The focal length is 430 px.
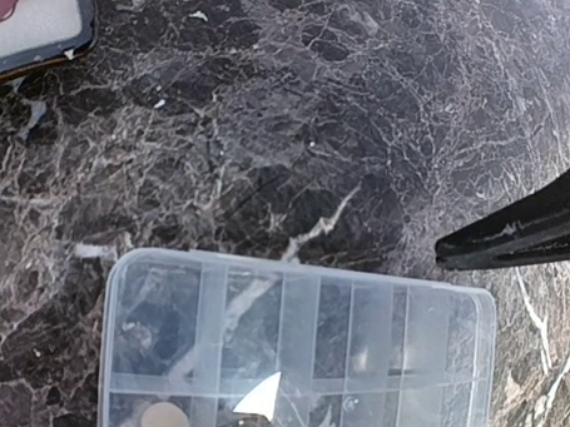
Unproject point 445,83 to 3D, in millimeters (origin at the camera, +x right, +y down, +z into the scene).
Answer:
(72, -59, 180)

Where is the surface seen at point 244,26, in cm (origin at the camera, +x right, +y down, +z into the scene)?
(-1.3, -6.3, 13.5)

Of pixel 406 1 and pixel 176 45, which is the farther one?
pixel 406 1

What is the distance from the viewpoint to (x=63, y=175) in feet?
0.33

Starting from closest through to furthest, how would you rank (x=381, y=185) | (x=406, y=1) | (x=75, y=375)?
(x=75, y=375)
(x=381, y=185)
(x=406, y=1)

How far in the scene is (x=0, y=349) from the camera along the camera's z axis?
0.284 feet

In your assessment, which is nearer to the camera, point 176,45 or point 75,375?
point 75,375

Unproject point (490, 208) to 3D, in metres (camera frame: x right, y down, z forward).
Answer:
(0.093, -0.003, 0.180)

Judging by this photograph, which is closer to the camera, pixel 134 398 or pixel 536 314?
pixel 134 398

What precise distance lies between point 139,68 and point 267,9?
2.09 inches

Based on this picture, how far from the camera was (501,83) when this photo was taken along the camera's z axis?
0.20 metres

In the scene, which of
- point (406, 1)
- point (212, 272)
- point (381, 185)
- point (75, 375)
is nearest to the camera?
point (75, 375)

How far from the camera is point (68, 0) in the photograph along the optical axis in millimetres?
91

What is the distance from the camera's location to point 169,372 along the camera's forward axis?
0.11 meters

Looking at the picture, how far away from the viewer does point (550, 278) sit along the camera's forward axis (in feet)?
0.65

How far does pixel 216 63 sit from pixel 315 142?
0.134 feet

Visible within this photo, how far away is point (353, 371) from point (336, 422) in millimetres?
18

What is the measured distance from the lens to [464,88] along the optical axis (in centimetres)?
18.6

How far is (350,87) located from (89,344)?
121 mm

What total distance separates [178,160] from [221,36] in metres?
0.04

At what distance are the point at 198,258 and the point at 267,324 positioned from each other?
2.8 centimetres

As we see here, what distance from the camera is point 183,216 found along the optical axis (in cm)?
11.5

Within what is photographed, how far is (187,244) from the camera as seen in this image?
0.375 ft
